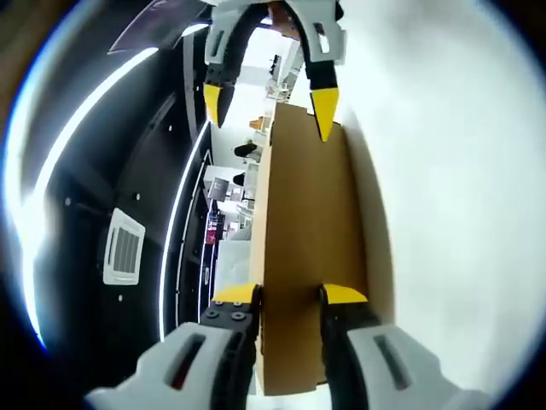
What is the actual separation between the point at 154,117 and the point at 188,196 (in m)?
2.80

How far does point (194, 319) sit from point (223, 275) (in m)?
5.90

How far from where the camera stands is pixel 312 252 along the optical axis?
0.13 meters

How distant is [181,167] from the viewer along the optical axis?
381.5cm

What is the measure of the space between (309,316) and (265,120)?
4785 millimetres

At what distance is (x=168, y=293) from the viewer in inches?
140.81

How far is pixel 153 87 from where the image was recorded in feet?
6.31

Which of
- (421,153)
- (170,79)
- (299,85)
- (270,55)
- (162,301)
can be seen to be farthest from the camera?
(270,55)

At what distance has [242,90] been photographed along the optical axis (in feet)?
14.02

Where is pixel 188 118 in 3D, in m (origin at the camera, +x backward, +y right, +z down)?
(-3.698, -2.484, -2.293)

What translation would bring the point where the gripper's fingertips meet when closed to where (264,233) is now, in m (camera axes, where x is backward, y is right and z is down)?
(-0.005, -0.013, -0.032)

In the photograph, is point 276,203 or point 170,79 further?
point 170,79

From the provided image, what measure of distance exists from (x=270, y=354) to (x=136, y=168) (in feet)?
10.51

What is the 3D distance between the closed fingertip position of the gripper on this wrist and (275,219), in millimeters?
42

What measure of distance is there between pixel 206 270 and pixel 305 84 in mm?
6470

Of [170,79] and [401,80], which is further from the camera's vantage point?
[170,79]

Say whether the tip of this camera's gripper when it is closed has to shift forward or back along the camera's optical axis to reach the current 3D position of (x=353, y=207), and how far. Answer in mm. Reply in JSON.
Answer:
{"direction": "forward", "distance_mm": 37}

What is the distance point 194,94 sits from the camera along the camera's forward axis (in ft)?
11.86

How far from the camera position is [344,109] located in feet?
0.71

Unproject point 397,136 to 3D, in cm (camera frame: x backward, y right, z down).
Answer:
(-12.1, 9.5, -6.0)

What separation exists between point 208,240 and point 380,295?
11.853ft

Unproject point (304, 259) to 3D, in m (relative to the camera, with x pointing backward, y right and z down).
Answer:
(-0.126, 0.013, 0.037)

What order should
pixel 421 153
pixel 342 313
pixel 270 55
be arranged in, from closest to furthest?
1. pixel 342 313
2. pixel 421 153
3. pixel 270 55

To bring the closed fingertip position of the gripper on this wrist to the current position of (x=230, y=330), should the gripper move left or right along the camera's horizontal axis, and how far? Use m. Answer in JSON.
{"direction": "left", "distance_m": 0.021}

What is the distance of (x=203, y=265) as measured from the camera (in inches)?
223.74

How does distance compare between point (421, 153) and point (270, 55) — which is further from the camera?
point (270, 55)

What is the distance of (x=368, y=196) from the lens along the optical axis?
0.515 feet
